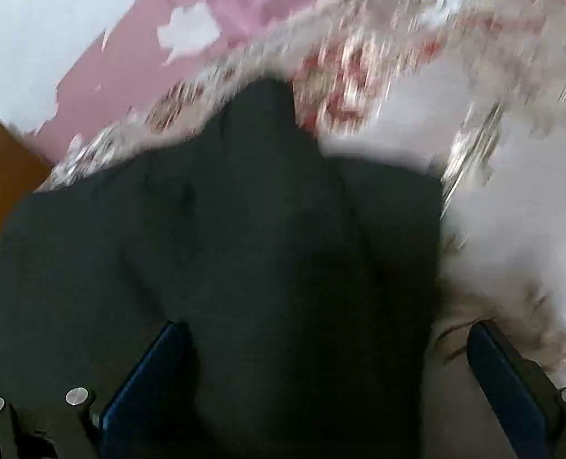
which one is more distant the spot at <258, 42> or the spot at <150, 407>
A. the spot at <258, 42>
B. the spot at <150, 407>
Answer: A
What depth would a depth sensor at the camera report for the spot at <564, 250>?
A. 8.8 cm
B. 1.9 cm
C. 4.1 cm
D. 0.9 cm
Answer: A
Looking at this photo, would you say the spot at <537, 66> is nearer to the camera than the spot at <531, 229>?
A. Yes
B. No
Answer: B
